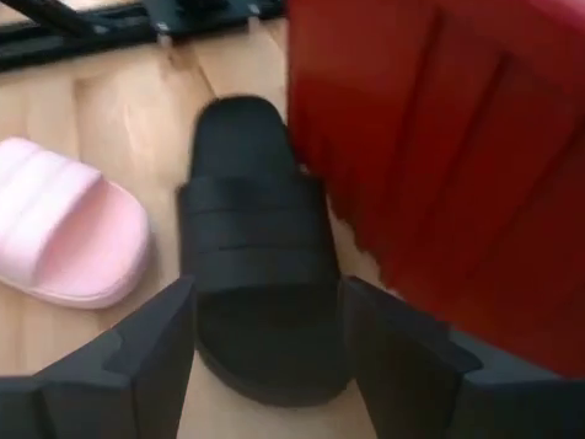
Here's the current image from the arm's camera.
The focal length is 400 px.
[request] How far ahead along the tool axis is the ribbed black slide at <257, 230> from the TCP in mm?
[reply] 127mm
